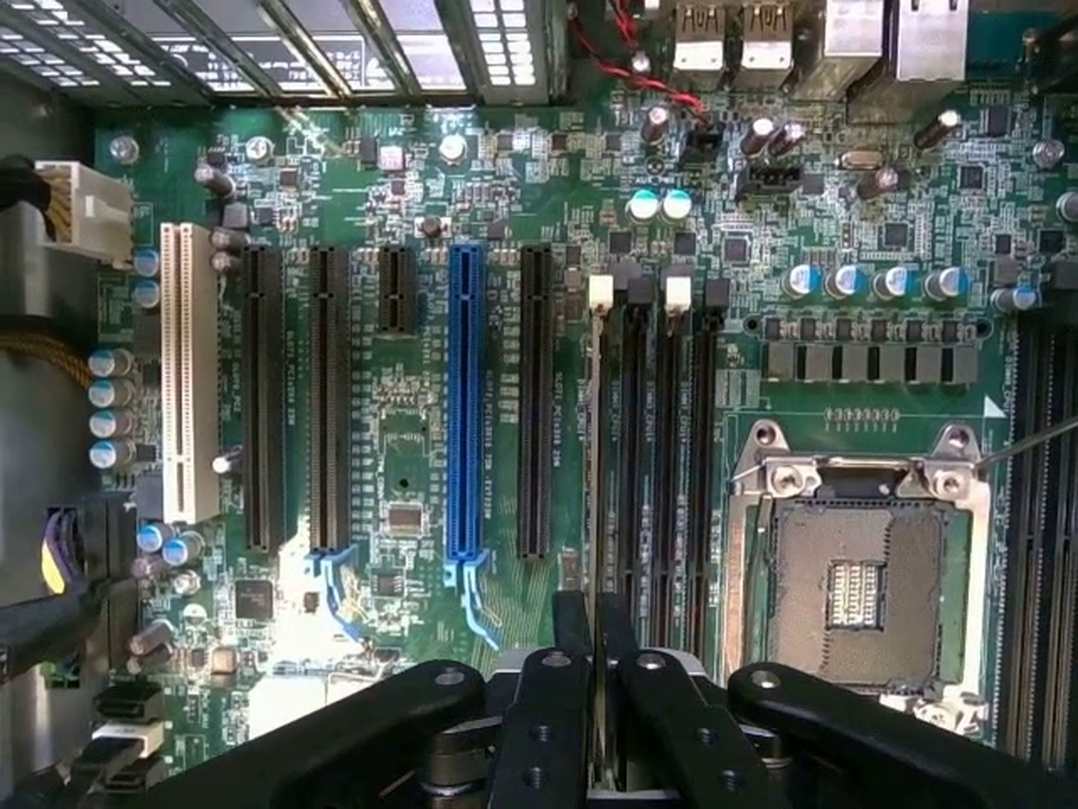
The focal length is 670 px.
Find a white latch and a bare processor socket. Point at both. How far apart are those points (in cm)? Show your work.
White latch: pixel (600, 292), depth: about 17.7 cm
Bare processor socket: pixel (849, 583), depth: about 19.4 cm
Offset across the image: about 11.2 cm
Depth offset = 19.4 - 17.7 = 1.7 cm
Total distance = sqrt(offset across the image^2 + depth offset^2) = sqrt(11.2^2 + 1.7^2) = 11.3 cm
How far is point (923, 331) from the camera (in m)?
0.191
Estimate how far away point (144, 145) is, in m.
0.198
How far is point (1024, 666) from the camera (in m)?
0.193
